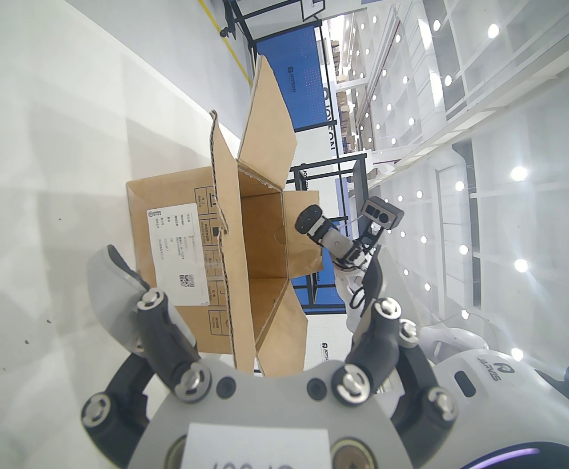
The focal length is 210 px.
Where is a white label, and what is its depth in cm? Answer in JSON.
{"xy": [172, 227], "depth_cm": 26.4}
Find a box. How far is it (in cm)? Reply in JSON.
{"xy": [198, 225], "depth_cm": 25.5}
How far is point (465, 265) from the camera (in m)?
4.057
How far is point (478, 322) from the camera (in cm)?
384.5
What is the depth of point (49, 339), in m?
0.185
